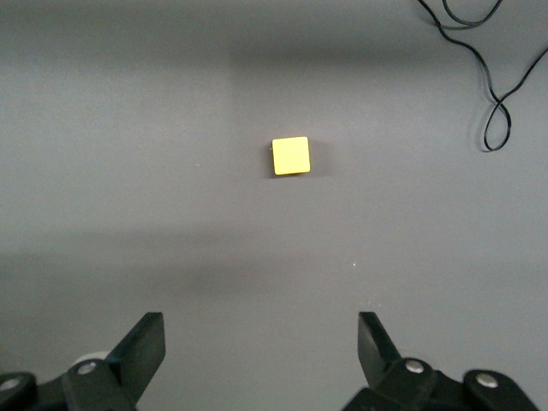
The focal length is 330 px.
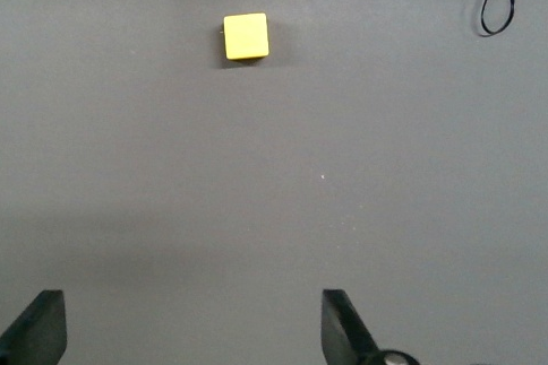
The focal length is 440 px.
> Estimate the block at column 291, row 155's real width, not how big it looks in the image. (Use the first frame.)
About 0.055 m.
